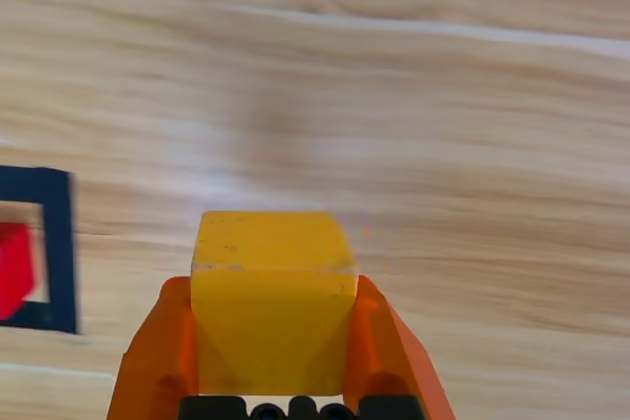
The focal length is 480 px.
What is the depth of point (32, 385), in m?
0.31
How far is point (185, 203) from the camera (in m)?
0.26
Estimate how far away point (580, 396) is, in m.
0.30
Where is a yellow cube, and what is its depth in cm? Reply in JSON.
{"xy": [274, 274], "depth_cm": 12.0}
